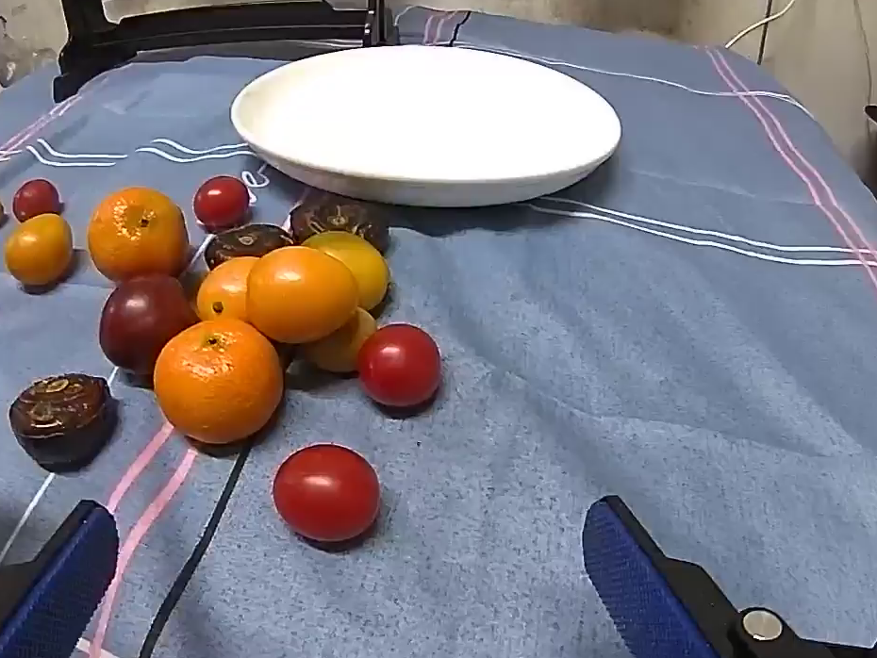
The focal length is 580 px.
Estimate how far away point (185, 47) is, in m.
0.60
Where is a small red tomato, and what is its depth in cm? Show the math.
Pixel: (327, 491)
Edge pixels: (277, 469), (377, 519)
Apparent span = √((377 − 277)² + (519 − 469)²) = 112 px
Actual span ≈ 3.3 cm
Distance from the camera = focal length × actual span ÷ apparent span = 580 × 3.3 ÷ 112 = 17.1 cm
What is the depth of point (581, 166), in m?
0.28
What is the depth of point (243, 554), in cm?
16.9
